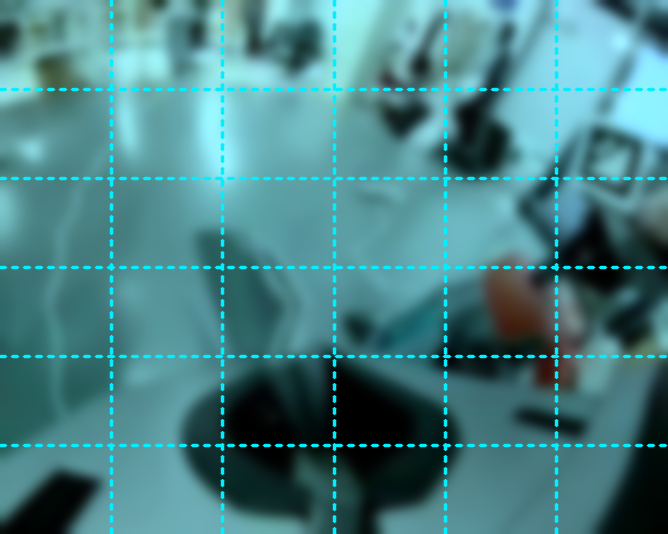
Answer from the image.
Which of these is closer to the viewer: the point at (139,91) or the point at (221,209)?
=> the point at (221,209)
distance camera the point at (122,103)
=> 82.2cm
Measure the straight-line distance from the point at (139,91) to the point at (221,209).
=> 146.7cm
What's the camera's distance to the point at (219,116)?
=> 106.2cm
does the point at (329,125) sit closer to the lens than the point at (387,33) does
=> yes
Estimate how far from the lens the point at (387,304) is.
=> 71.1cm
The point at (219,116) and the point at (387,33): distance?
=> 273.3cm
